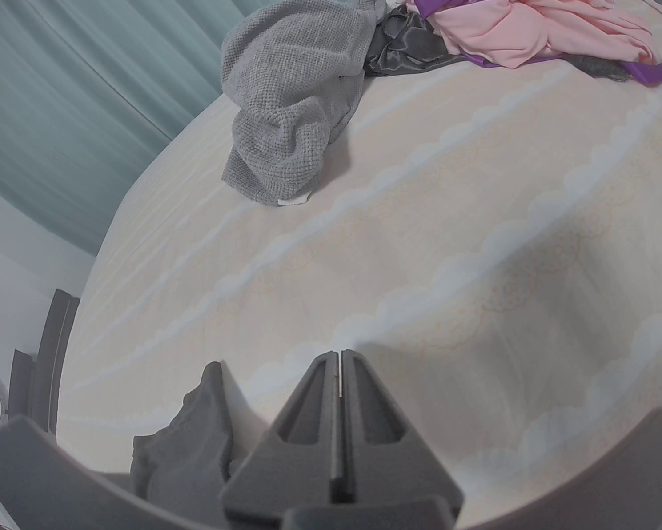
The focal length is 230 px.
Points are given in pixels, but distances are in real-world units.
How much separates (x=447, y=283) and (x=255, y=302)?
116mm

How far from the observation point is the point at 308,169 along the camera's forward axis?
0.141 m

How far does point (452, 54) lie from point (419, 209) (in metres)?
0.192

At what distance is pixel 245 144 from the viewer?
0.498 feet

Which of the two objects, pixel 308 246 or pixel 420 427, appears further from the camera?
pixel 308 246

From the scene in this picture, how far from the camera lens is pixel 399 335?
0.100 metres

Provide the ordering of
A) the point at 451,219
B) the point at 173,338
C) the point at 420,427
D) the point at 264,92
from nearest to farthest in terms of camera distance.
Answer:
the point at 420,427 → the point at 451,219 → the point at 264,92 → the point at 173,338

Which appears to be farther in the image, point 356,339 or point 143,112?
point 143,112

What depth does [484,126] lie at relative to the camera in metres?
0.116

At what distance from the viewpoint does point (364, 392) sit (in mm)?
69

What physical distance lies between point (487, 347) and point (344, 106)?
0.217m

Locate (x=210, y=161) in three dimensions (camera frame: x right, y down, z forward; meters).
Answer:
(-0.203, -0.167, 0.332)

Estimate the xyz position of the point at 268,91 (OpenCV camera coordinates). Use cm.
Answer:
(-4.6, -12.2, 13.4)

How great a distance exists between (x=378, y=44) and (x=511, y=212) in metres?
0.232

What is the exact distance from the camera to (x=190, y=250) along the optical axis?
0.750 feet

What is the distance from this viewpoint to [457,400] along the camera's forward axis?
7.8 cm

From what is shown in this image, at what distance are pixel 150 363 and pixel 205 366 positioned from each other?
0.333 ft

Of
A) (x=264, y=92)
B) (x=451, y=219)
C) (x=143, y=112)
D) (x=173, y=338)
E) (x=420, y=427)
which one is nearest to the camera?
(x=420, y=427)

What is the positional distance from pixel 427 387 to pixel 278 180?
5.80 inches

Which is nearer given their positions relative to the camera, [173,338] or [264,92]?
[264,92]

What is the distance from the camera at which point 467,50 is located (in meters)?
0.139

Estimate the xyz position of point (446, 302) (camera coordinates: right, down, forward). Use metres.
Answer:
(0.051, 0.017, 0.095)

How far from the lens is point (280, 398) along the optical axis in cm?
11.4
